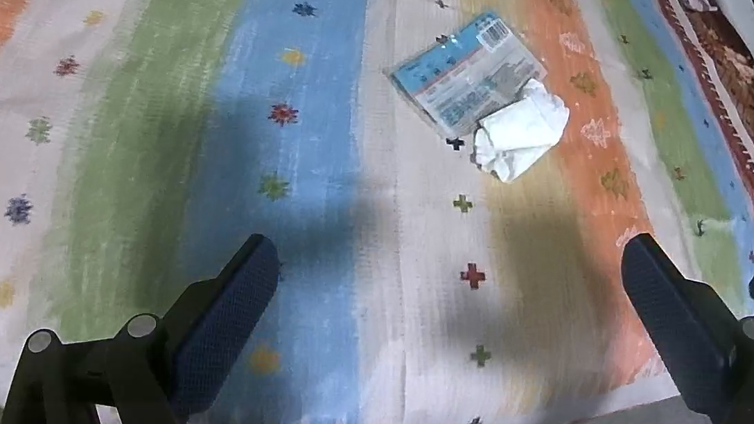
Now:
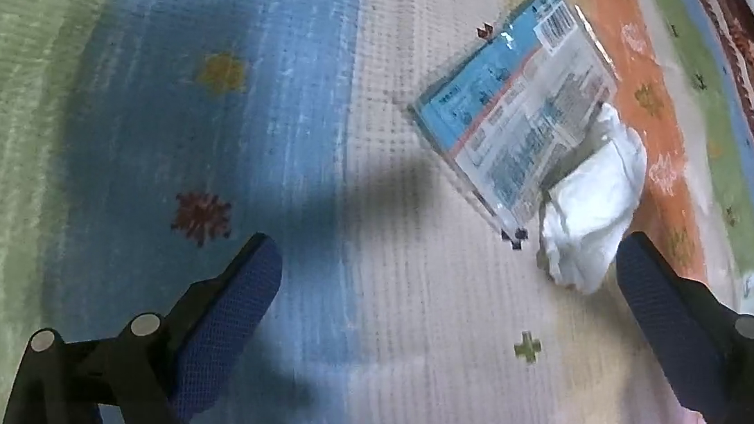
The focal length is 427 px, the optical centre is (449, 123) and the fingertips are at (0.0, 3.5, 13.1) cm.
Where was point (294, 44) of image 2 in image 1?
[331, 46]
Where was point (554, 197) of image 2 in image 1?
[482, 123]
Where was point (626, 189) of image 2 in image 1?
[543, 127]
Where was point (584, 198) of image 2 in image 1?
[505, 125]
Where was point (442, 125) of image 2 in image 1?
[408, 80]
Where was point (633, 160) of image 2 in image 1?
[551, 111]
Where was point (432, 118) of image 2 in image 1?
[402, 77]
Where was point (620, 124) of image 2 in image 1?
[546, 93]
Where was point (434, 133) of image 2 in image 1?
[404, 84]
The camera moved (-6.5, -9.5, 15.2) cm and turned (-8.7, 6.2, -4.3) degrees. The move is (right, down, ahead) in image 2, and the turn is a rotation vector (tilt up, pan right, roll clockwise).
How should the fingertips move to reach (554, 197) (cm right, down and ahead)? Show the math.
In image 1: (482, 123)
Lens distortion: small
Corrected for the turn = (482, 123) rotated by (8.7, -6.2, 4.3) degrees = (438, 59)
Parallax in y = 59 - 197 = -138 px
Pixels from centre = 59 - 123 = -64 px
Depth = (focal length * move down - pixels from centre * move ahead) / parallax = (427 * (-9.5) - (-64) * 15.2) / (-138) = (-4056.5 - (-972.8)) / (-138) = -3083.7 / (-138) = 22.3 cm
Right of the camera ~ 5.7 cm
Down from the camera ~ 4.0 cm
Offset = (right, down, depth) - fingertips = (5.7, 4.0, 22.3) - (0.0, 3.5, 13.1) = (5.7, 0.5, 9.2) cm
Would the fingertips close on that exact spot? no
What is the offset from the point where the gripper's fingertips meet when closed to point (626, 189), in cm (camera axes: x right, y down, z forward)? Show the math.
In image 1: (543, 127)
Lens distortion: too large to triangulate
Estimated depth ~ 25.8 cm
Right of the camera ~ 11.5 cm
Down from the camera ~ 4.3 cm
Offset = (right, down, depth) - fingertips = (11.5, 4.3, 25.8) - (0.0, 3.5, 13.1) = (11.5, 0.8, 12.7) cm
Would the fingertips close on that exact spot? no
